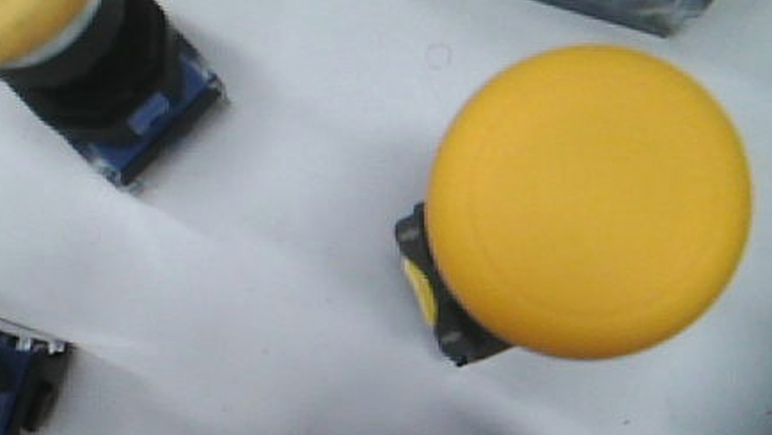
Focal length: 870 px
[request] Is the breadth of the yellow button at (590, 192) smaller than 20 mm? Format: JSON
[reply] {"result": false}
